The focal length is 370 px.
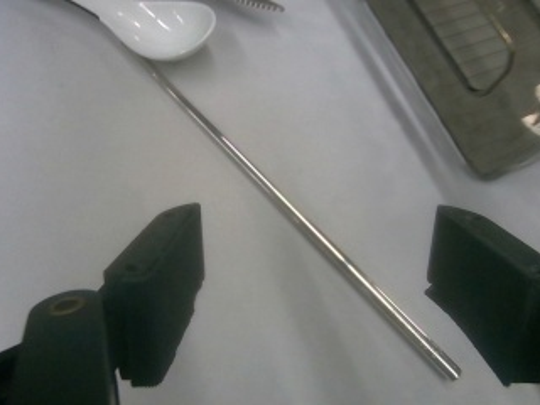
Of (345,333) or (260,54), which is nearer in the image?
(345,333)

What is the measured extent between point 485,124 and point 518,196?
4.9 centimetres

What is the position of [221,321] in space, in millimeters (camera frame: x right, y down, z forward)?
(-21, 53, 164)

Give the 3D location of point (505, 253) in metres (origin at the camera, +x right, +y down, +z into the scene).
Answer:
(0.047, 0.010, 0.071)

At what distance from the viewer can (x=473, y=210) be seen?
0.609 ft

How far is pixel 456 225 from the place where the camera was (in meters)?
0.09

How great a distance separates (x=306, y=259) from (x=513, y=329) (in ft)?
0.36

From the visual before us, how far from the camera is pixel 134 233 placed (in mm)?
175

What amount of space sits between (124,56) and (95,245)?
10.8cm

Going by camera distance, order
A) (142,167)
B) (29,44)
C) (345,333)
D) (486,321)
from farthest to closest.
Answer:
(29,44), (142,167), (345,333), (486,321)

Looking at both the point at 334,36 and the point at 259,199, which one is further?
the point at 334,36

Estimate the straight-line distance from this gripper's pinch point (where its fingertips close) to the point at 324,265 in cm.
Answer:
6.7

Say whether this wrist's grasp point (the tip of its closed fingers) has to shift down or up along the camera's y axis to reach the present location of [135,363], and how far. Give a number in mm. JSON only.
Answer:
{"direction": "down", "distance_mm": 24}

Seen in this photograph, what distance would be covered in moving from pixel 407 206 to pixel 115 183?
0.480ft

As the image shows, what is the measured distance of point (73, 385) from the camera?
4.9cm

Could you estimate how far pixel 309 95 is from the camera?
0.670 ft

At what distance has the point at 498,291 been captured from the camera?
0.238 feet

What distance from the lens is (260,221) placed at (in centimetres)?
17.9

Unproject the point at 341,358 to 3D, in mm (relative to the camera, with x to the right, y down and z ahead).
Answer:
(32, 69, 160)

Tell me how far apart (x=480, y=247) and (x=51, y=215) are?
178mm

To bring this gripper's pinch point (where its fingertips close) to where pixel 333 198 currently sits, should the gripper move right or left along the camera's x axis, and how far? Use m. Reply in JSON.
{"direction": "right", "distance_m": 0.019}

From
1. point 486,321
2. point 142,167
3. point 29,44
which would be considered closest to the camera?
point 486,321

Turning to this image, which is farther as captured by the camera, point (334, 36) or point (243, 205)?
point (334, 36)

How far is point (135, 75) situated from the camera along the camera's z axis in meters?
0.20

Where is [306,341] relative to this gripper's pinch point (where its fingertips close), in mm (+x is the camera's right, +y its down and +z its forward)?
(3, 55, 50)

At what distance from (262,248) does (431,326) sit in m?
0.09

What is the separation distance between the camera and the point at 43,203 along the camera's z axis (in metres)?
0.18
